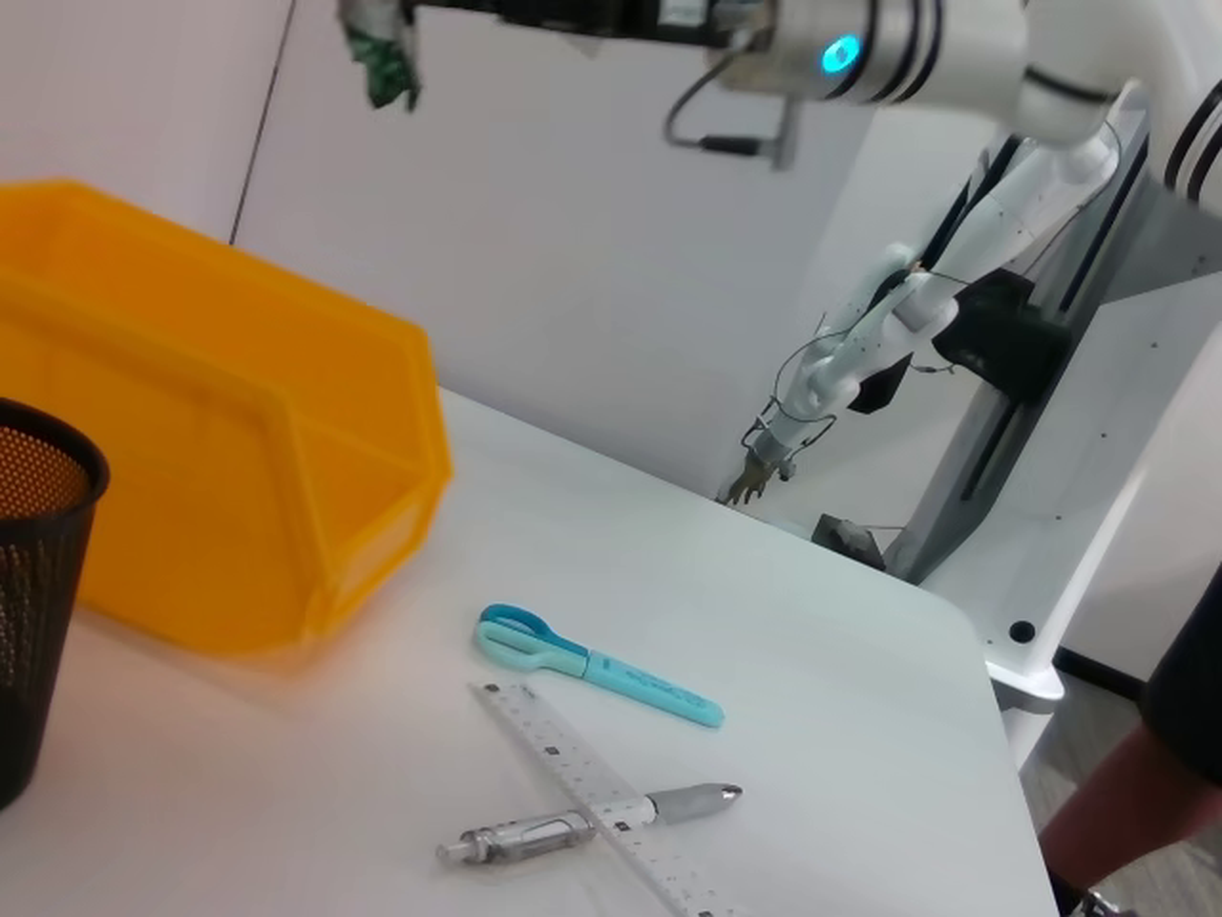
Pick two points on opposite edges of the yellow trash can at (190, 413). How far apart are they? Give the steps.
Physical size ~ 17.4 cm
Edges: (104, 616), (257, 258)
Apparent size = sqrt((257 - 104)**2 + (616 - 258)**2) = 389 px
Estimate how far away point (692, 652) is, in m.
0.615
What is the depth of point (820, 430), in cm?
222.2
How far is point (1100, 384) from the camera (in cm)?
203.5
